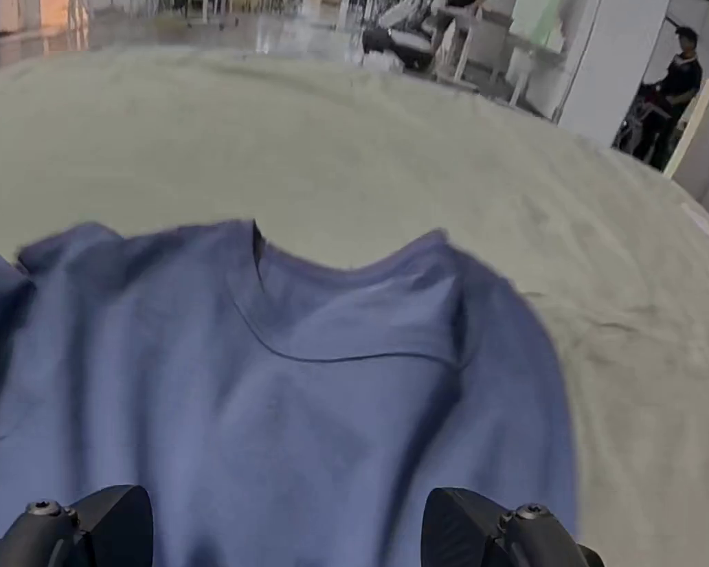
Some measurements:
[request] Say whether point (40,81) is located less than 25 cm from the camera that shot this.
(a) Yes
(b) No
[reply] b
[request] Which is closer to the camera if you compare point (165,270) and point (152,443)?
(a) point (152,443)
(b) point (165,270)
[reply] a
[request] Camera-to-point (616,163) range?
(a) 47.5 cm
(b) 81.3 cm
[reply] b
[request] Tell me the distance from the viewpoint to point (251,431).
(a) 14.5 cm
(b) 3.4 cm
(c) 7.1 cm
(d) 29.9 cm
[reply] a
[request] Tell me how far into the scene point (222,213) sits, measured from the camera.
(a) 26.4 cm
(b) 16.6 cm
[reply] a
